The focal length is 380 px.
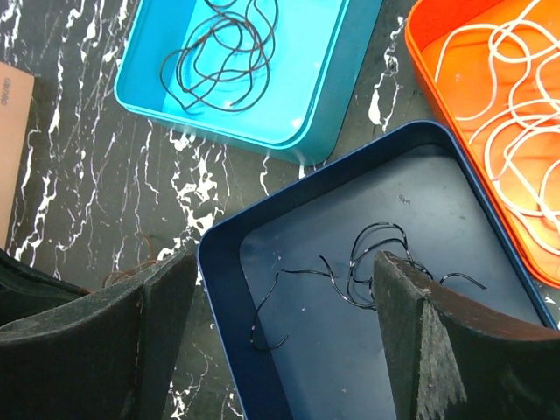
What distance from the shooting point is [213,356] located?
0.319 m

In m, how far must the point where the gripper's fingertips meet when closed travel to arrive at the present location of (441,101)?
0.135

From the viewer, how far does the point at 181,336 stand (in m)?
0.134

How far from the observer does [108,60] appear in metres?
0.421

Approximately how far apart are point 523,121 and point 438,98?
0.223 ft

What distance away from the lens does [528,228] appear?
0.224 m

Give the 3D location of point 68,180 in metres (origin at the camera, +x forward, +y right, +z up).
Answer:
(0.426, -0.230, 0.032)

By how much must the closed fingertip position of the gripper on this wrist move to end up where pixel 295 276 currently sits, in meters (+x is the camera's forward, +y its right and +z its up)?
(0.143, 0.011, -0.032)

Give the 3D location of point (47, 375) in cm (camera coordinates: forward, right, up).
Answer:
(6.4, -3.8, -2.7)

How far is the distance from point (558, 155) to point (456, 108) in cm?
6.9

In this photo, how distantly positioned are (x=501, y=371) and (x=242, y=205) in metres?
0.279

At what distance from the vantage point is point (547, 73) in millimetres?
231

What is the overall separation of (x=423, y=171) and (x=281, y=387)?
19.0cm

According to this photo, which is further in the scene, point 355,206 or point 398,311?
point 355,206

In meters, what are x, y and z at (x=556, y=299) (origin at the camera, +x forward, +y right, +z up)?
(0.217, 0.167, -0.054)

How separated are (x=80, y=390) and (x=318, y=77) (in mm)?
216

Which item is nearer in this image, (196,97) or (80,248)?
(196,97)

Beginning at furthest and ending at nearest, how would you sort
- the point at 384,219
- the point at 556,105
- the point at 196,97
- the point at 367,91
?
the point at 196,97 → the point at 367,91 → the point at 384,219 → the point at 556,105

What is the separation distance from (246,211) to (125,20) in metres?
0.294

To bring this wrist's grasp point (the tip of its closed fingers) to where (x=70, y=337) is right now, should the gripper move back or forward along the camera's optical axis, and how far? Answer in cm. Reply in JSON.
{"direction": "back", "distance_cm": 7.9}

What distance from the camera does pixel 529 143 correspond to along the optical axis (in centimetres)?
23.1

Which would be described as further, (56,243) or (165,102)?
(56,243)

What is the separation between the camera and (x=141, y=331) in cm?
9.9

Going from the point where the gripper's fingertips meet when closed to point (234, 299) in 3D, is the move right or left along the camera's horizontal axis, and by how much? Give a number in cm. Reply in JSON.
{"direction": "left", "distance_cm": 3.4}

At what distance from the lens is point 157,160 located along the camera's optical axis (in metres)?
0.372

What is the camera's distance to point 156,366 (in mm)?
109

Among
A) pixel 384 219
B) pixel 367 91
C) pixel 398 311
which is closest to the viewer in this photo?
pixel 398 311
